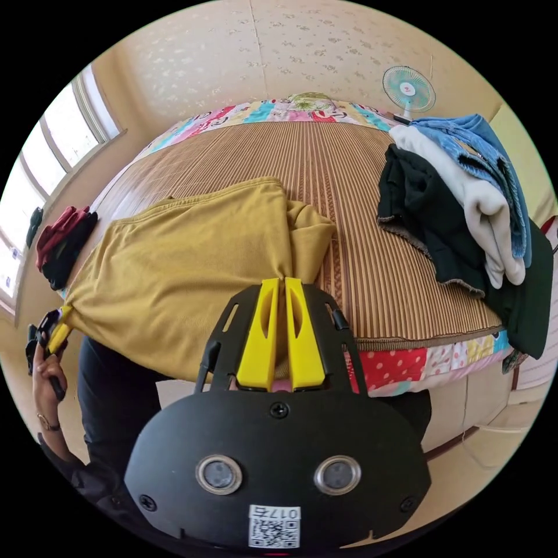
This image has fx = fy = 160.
**Question:** Could you figure out which of pixel column 414, row 331 and pixel column 318, row 339 is farther away?
**Answer:** Pixel column 414, row 331.

**Question:** Is pixel column 344, row 310 less than 40 centimetres out from the lens? Answer yes or no.
**Answer:** Yes.

**Question:** Find a patchwork quilt and give the pixel. It may not be in the frame, in which case answer "N/A".
**Answer:** column 407, row 363

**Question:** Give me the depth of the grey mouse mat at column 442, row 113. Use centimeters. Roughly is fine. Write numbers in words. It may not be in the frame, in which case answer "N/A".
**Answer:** N/A

